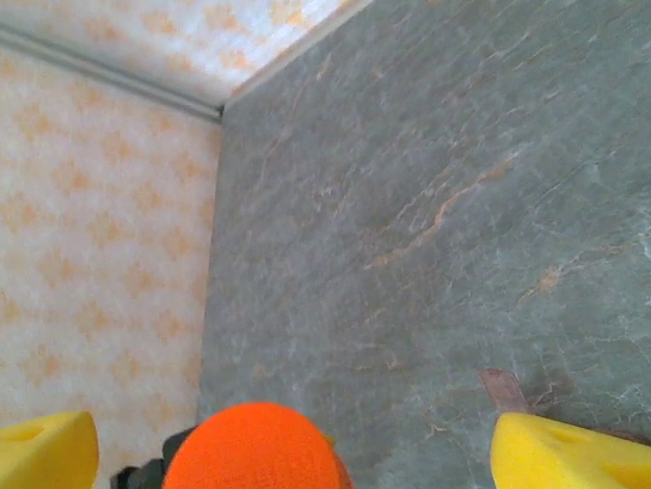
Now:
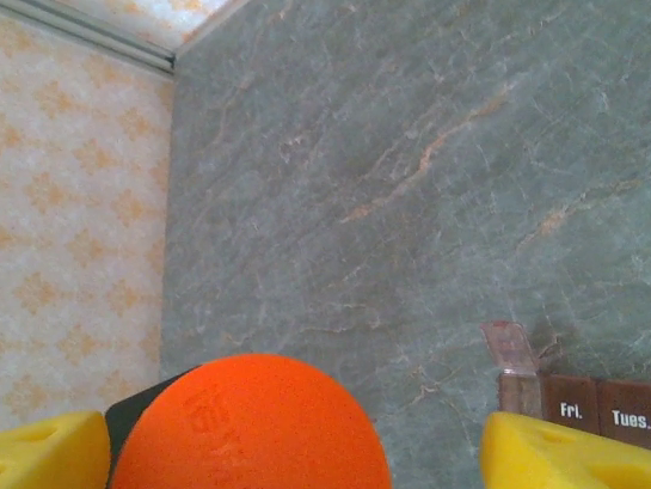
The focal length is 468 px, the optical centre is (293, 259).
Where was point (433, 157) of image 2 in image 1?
[446, 214]
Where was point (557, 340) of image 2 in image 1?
[552, 389]
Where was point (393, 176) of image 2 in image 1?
[411, 229]
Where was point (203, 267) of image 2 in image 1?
[241, 302]
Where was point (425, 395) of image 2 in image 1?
[435, 433]
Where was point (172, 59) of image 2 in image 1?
[221, 109]
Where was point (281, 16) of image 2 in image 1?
[317, 77]
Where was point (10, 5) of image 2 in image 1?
[84, 68]
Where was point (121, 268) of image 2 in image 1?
[167, 299]
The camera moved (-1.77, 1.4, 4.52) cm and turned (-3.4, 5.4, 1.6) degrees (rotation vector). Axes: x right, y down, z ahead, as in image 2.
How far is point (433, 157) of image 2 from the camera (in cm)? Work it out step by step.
Match in image 1: (446, 214)
Lens distortion: small
With the camera's turn undone = (446, 214) rotated by (3.4, -5.4, -1.6) degrees = (398, 184)
Shift in x = 398 - 433 = -35 px
Pixels from centre = 398 - 293 = 105 px
Depth = (focal length × move right - pixels from centre × move ahead) / shift = (468 × (-1.77) - 105 × 4.52) / (-35) = (-828.36 - 474.6) / (-35) = -1302.96 / (-35) = 37.2 cm
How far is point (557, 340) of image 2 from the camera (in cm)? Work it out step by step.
Match in image 1: (552, 389)
Lens distortion: small
With the camera's turn undone = (552, 389) rotated by (3.4, -5.4, -1.6) degrees = (497, 348)
Shift in x = 497 - 557 = -60 px
Pixels from centre = 497 - 293 = 204 px
Depth = (focal length × move right - pixels from centre × move ahead) / shift = (468 × (-1.77) - 204 × 4.52) / (-60) = (-828.36 - 922.08) / (-60) = -1750.44 / (-60) = 29.2 cm
